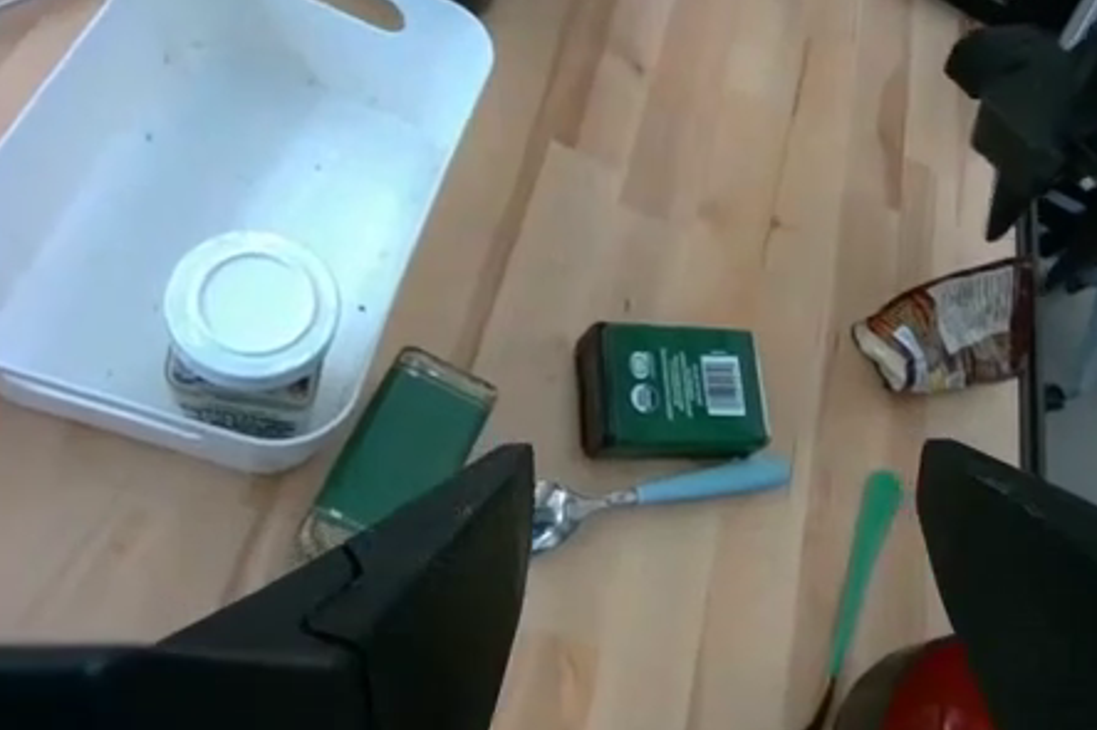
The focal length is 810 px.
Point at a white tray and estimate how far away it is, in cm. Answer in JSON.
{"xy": [236, 112], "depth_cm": 35.3}
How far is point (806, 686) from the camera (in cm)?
36.7
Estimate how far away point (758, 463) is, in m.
0.39
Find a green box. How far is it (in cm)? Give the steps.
Position in the image: (669, 377)
Endpoints: (580, 389), (761, 389)
Apparent size = 761 - 580 = 181 px
True size ~ 8.5 cm
Depth = focal length * true size / apparent size = 810 * 8.5 / 181 = 38.0 cm
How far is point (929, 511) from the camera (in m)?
0.10
